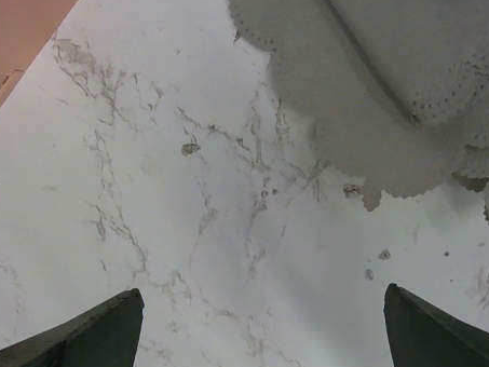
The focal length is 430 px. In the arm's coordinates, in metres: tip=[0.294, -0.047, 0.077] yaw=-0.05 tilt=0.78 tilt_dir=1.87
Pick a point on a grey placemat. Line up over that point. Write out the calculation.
Grey placemat: pixel (397, 117)
Spot straight below the gripper: (304, 264)
Offset right in the image ≈ 0.042 m
Offset up in the image ≈ 0.068 m
Image right, in the arm's axes = (cos(yaw), sin(yaw)) = (cos(-0.05), sin(-0.05)) = (0.999, -0.050)
Image up, in the arm's axes = (-sin(yaw), cos(yaw)) = (0.050, 0.999)
Move = offset right * image right + offset up * image up = 0.042 * (0.999, -0.050) + 0.068 * (0.050, 0.999) = (0.045, 0.066) m
New position = tip + move = (0.294, -0.047) + (0.045, 0.066) = (0.339, 0.019) m
Length of the move = sqrt(0.045^2 + 0.066^2) = 0.080 m
Lined up before moving (within 0.02 m)? 0.080 >= 0.02, so no
